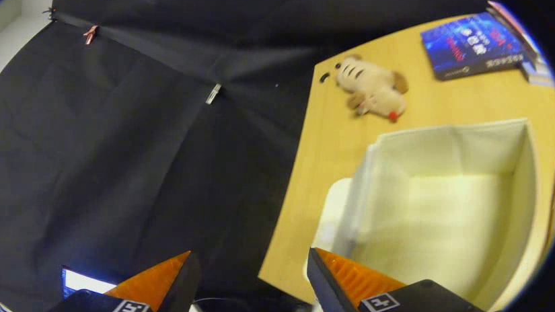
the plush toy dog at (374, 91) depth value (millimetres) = 434
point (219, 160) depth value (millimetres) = 824
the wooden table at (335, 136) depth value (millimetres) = 570
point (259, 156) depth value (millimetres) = 917
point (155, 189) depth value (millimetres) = 679
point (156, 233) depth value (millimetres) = 654
